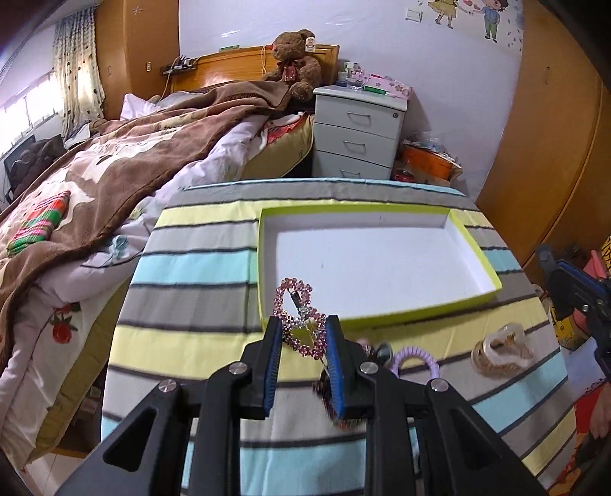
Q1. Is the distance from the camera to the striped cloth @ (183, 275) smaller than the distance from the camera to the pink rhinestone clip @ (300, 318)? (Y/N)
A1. N.

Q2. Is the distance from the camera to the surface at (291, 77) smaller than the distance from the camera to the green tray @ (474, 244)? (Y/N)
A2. N.

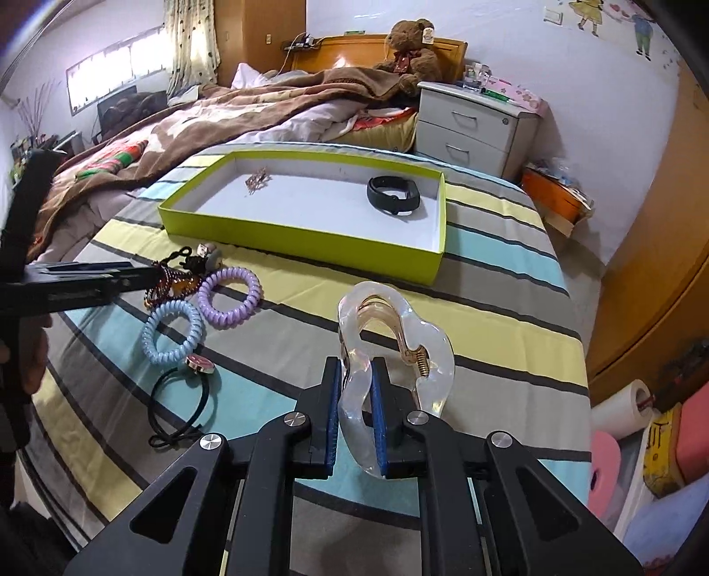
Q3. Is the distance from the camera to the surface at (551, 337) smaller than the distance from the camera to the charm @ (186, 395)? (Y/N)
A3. N.

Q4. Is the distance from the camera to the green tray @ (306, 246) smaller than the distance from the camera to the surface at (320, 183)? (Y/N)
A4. Y.

